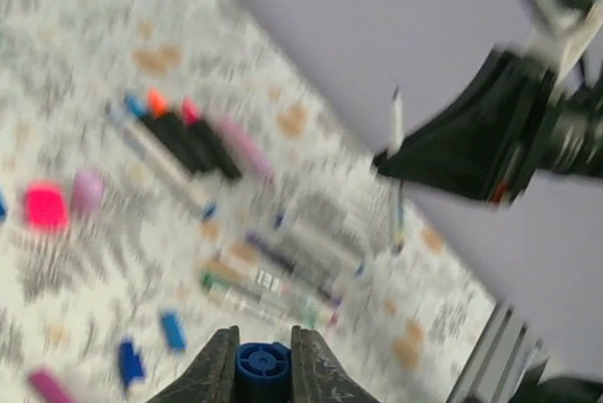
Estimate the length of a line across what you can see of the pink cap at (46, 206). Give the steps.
Real size ≈ 3.6 cm
Edge pixels: (46, 182), (46, 229)
Size in pixels = 229 − 182 = 47 px
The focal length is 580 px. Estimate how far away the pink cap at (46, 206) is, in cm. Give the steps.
Depth = focal length × real size / size in pixels = 580 × 3.6 / 47 = 44.4 cm
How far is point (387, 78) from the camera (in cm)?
75.4
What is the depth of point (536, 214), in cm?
72.8
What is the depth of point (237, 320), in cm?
48.5
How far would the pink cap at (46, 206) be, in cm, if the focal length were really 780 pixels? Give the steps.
Depth = focal length × real size / size in pixels = 780 × 3.6 / 47 = 59.7 cm
